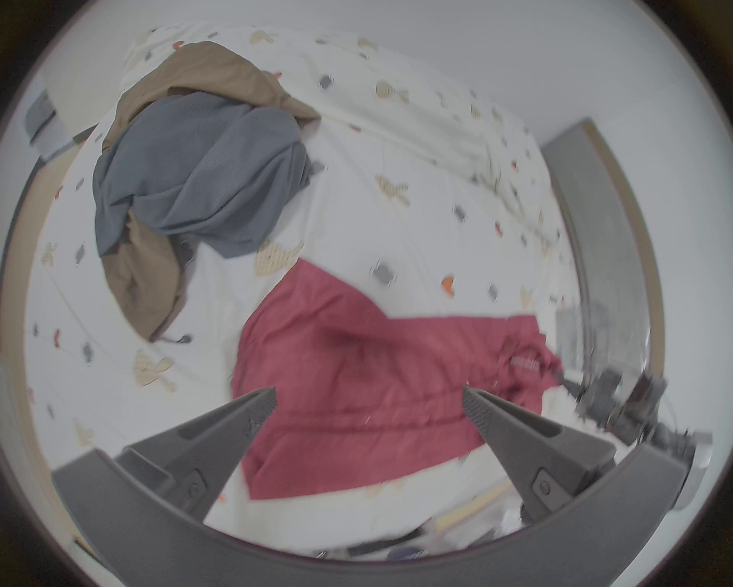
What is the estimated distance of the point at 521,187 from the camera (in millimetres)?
451

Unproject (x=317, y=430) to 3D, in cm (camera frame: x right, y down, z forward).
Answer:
(-6.8, 18.9, 23.9)

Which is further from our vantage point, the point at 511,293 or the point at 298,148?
the point at 511,293

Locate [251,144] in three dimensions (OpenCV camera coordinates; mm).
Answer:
(-131, -171, 172)

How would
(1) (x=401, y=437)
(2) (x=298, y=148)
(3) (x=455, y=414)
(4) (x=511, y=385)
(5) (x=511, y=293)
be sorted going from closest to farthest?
(2) (x=298, y=148)
(1) (x=401, y=437)
(3) (x=455, y=414)
(4) (x=511, y=385)
(5) (x=511, y=293)

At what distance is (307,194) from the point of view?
29.8 cm

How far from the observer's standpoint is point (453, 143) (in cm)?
39.4

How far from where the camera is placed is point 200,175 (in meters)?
0.151

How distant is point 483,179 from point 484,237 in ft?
0.611

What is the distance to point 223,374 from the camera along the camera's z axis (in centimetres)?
21.8

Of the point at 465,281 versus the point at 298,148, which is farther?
the point at 465,281

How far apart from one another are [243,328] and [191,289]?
0.100 metres

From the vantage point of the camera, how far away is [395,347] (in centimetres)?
29.0

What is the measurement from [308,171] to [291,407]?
36.1 centimetres

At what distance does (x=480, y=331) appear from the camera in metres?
0.356

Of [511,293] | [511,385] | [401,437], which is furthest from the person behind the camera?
[511,293]

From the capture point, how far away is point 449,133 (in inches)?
14.86

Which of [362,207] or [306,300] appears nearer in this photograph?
[306,300]

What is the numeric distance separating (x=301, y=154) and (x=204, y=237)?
18.0 centimetres

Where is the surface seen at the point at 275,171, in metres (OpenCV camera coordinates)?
(-0.113, -0.153, 0.207)

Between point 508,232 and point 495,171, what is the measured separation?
174mm

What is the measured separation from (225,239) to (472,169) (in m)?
0.576

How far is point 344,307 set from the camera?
0.905ft
